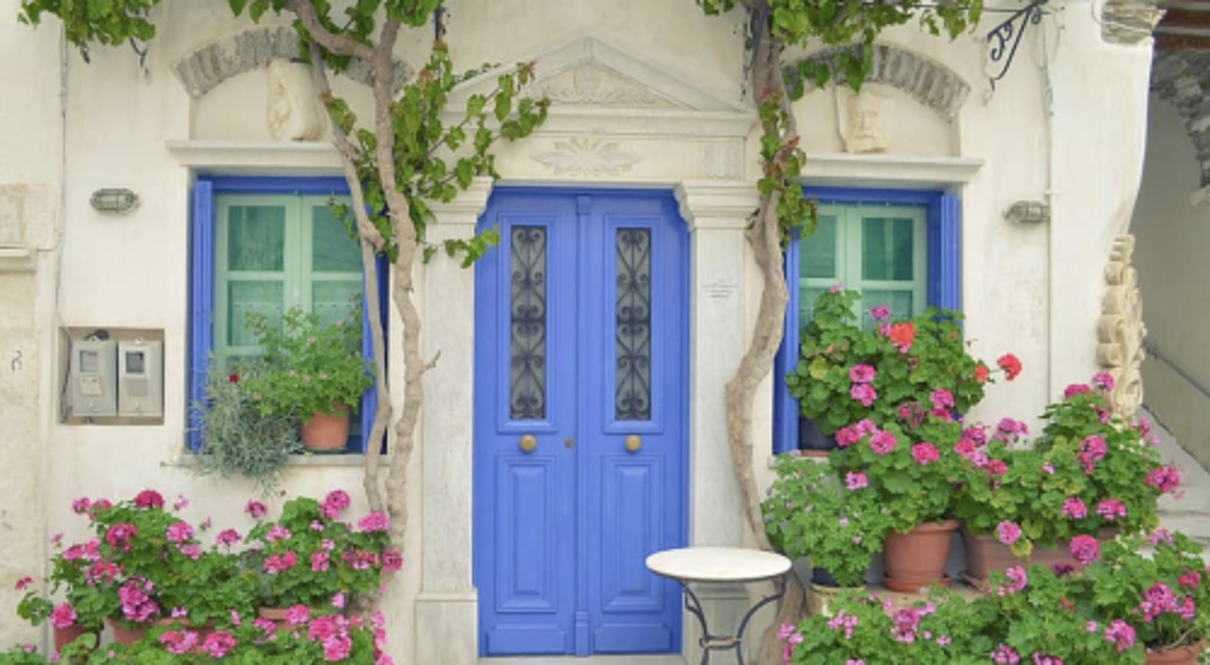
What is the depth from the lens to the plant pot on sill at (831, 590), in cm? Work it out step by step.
Edges: (810, 587), (865, 588)
Actual size parallel to the image plane ≈ 26.6 cm
Size in the image = √((865 − 810)² + (588 − 587)²) = 55 px
Focal length ≈ 1200 px
Distance from the camera = focal length × actual size / size in the image = 1200 × 26.6 / 55 = 580.4 cm
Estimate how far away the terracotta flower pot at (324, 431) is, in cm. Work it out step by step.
Edges: (300, 428), (348, 428)
Actual size parallel to the image plane ≈ 24.0 cm
Size in the image = 348 − 300 = 48 px
Distance from the camera = focal length × actual size / size in the image = 1200 × 24.0 / 48 = 600.0 cm
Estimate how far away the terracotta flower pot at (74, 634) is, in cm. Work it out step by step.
Edges: (52, 641), (101, 635)
Actual size parallel to the image plane ≈ 21.6 cm
Size in the image = √((101 − 52)² + (641 − 635)²) = 49 px
Distance from the camera = focal length × actual size / size in the image = 1200 × 21.6 / 49 = 529.0 cm
